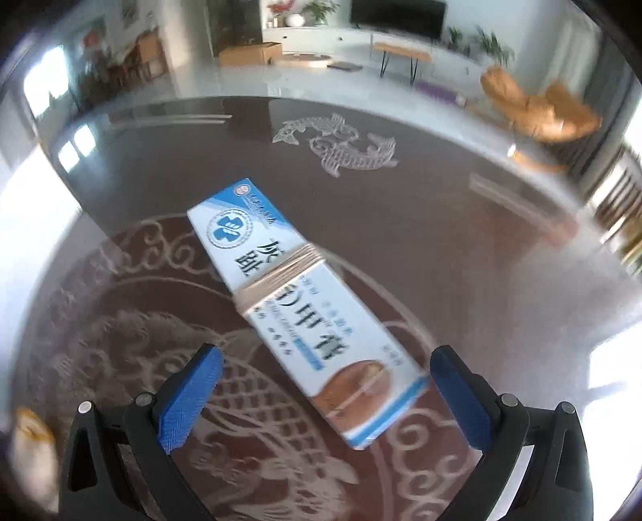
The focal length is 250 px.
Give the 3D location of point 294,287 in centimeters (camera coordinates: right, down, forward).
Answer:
(-1.3, 0.6, 11.0)

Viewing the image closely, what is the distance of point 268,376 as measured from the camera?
11.5cm

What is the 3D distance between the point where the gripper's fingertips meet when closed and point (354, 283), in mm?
37

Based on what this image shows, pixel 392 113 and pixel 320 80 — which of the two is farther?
pixel 320 80

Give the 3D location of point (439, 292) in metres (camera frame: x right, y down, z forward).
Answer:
(0.070, 0.011, 0.140)

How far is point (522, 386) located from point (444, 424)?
2.56 inches

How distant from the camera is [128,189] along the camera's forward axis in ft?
0.59

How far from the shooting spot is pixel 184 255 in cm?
14.6

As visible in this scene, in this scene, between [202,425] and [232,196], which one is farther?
[232,196]

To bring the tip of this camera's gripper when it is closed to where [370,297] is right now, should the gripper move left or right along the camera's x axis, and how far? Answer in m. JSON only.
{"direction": "right", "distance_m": 0.025}

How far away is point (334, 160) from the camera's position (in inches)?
7.56

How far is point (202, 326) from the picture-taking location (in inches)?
4.95

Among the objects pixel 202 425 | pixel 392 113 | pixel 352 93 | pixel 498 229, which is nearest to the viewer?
pixel 202 425

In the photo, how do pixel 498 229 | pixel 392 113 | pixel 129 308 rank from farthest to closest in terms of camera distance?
1. pixel 392 113
2. pixel 498 229
3. pixel 129 308

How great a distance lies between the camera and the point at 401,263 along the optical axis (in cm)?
14.8

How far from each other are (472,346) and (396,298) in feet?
0.19

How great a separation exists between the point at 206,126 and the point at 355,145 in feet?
0.59

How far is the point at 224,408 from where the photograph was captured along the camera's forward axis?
106mm

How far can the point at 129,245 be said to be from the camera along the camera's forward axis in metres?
0.15

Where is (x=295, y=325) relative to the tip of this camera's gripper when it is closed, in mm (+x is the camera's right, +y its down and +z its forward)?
(-14, -15, -27)

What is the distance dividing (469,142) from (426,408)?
1.61m

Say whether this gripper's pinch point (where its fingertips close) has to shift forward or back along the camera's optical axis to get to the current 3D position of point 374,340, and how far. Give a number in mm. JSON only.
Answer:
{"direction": "back", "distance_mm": 28}

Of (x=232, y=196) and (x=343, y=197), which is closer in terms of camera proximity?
(x=232, y=196)

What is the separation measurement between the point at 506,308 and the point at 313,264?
0.14 metres

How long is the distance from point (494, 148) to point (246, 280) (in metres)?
1.76

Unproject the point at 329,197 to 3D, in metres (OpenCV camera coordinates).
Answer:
(0.003, -0.055, 0.171)

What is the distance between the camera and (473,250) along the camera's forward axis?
155mm
